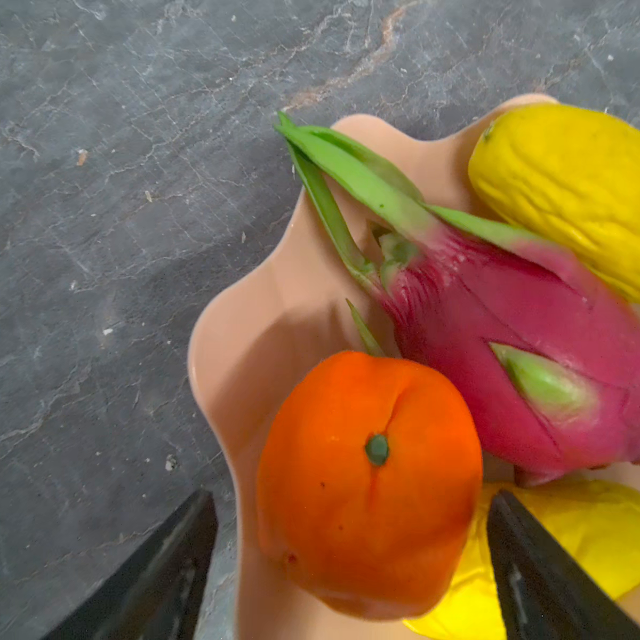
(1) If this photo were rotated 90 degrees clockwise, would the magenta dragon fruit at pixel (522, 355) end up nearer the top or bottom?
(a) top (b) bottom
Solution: (b) bottom
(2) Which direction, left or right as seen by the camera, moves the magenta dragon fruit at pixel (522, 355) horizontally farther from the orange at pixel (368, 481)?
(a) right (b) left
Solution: (a) right
